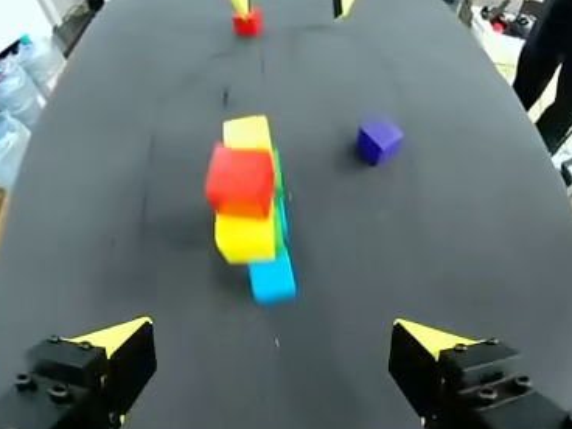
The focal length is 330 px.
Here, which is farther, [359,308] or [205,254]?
[205,254]

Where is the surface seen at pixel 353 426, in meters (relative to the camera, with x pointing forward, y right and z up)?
(0.205, 0.052, -0.160)

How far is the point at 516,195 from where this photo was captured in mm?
282

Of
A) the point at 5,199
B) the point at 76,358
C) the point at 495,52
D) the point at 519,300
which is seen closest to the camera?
the point at 76,358

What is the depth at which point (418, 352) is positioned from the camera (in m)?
0.08

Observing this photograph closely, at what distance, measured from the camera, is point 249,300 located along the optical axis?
10.06 inches

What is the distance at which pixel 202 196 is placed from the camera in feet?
0.99

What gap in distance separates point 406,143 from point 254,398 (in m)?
0.28

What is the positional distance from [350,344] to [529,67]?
52.11 inches

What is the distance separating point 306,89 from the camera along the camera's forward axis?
0.36 meters

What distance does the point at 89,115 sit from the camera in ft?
1.20

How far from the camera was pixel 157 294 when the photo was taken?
0.853ft

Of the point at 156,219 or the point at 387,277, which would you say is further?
the point at 156,219

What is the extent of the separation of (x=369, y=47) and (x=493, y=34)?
159.4cm

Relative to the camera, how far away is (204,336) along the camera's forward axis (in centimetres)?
24.4

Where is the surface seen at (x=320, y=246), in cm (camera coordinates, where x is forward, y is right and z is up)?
(27.3, 2.9, -2.7)

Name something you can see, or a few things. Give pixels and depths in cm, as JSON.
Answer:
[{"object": "placed red cube", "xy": [240, 179], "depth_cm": 16.6}, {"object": "purple cube", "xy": [378, 142], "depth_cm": 28.1}, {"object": "loose red cube", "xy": [246, 24], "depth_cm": 39.7}]

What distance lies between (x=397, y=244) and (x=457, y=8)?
194.9 centimetres
